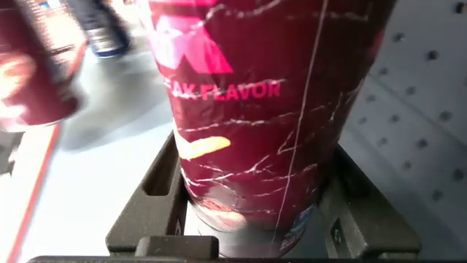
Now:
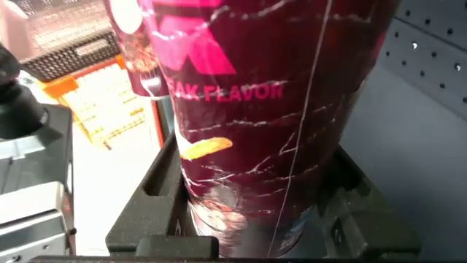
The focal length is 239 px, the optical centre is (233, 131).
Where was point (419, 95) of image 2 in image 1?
[346, 131]
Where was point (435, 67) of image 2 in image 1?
[359, 100]
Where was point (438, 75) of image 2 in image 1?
[362, 110]
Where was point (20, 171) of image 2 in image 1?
out of view
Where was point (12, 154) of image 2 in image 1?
out of view
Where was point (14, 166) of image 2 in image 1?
out of view
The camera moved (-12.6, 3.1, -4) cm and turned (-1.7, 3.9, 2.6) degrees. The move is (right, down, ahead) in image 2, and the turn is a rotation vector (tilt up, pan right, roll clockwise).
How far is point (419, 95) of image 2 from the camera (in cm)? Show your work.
Match in image 1: (346, 131)
Lens distortion: small
Without the rotation = (346, 131) rotated by (1.7, -3.9, -2.6) degrees = (326, 119)
Disparity in x = 326 − 419 = -93 px
Pixels from centre = 326 − 233 = 93 px
Depth = (focal length × move right − pixels from centre × move ahead) ÷ disparity = (239 × (-12.6) − 93 × (-4)) ÷ (-93) = (-3011.4 − (-372)) ÷ (-93) = -2639.4 ÷ (-93) = 28.4 cm
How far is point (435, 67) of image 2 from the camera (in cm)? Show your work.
Match in image 1: (359, 100)
Lens distortion: small
Without the rotation = (359, 100) rotated by (1.7, -3.9, -2.6) degrees = (338, 89)
Disparity in x = 338 − 435 = -97 px
Pixels from centre = 338 − 233 = 105 px
Depth = (focal length × move right − pixels from centre × move ahead) ÷ disparity = (239 × (-12.6) − 105 × (-4)) ÷ (-97) = (-3011.4 − (-420)) ÷ (-97) = -2591.4 ÷ (-97) = 26.7 cm
